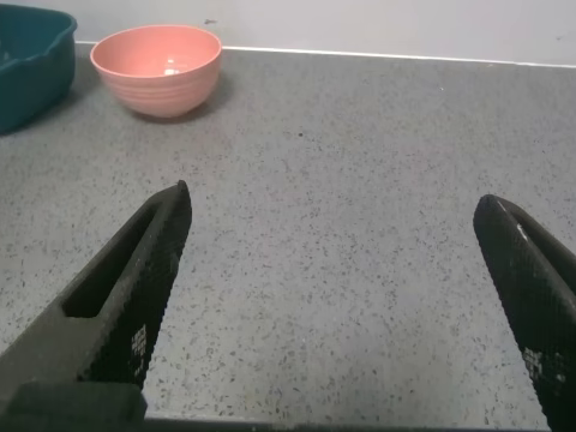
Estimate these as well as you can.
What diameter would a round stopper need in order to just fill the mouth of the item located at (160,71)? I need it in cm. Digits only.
13.7
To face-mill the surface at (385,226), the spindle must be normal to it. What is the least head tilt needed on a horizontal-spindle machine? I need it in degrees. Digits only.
90
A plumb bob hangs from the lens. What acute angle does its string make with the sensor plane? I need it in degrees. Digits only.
45
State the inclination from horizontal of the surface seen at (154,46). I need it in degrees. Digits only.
67
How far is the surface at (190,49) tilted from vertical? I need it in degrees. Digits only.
28
